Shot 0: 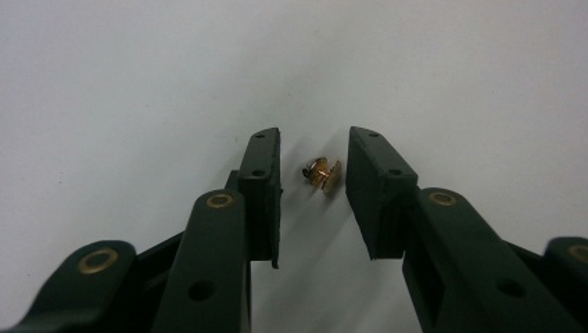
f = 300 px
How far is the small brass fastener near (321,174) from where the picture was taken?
10.8 cm
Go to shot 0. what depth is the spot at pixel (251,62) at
12.3 cm
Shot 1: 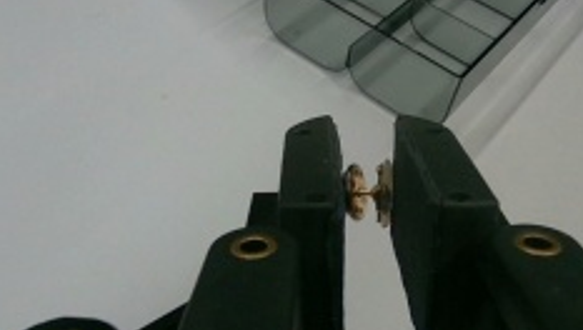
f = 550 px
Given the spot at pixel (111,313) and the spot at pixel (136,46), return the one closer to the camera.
The spot at pixel (111,313)
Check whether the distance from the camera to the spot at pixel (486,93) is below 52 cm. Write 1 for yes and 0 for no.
1
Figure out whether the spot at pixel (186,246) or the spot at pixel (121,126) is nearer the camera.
The spot at pixel (186,246)
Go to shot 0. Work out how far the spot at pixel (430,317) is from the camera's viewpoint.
6.5 cm
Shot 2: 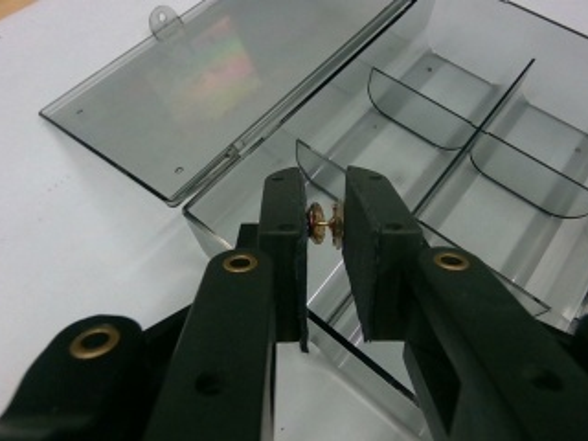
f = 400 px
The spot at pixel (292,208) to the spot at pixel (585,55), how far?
18.1 cm
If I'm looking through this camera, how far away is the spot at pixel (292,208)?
9.3 cm
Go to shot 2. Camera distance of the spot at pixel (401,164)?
20.0 cm
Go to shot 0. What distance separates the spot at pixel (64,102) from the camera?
12.7 cm
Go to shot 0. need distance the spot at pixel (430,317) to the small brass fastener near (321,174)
5.6 cm
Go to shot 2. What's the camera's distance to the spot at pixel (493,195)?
19.4 cm
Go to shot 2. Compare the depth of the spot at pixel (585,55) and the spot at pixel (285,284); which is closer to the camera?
The spot at pixel (285,284)
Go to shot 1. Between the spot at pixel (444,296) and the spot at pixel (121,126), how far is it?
23.2 cm
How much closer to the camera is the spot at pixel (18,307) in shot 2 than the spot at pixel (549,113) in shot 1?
12.8 cm
